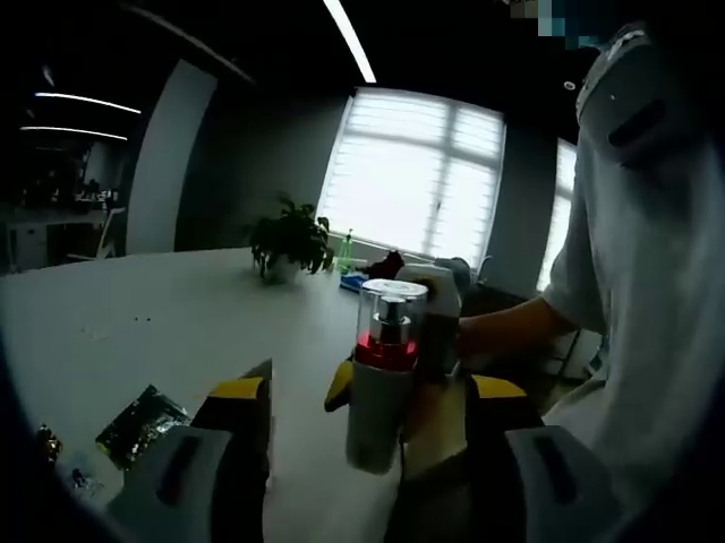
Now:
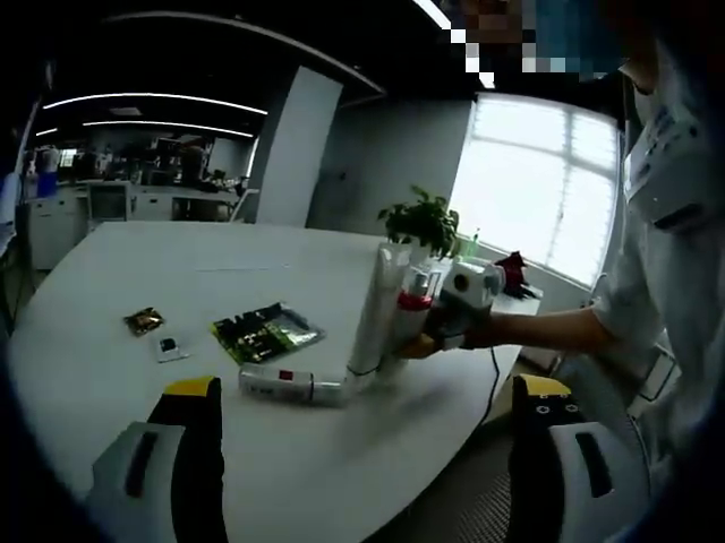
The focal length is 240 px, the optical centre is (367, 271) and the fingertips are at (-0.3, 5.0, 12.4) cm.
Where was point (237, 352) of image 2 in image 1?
[134, 473]
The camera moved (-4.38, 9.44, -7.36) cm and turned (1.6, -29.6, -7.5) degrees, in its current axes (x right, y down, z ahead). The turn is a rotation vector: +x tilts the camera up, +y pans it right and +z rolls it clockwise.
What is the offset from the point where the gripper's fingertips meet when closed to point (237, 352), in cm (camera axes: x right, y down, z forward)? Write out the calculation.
Same point in image 1: (134, 473)
Lens distortion: too large to triangulate
Depth: about 27.6 cm
Right of the camera: about -17.5 cm
Down from the camera: about 11.0 cm
Offset = (right, down, depth) - fingertips = (-17.5, 11.0, 27.6) - (-0.3, 5.0, 12.4) = (-17.2, 6.0, 15.2) cm
Between the fingers? no
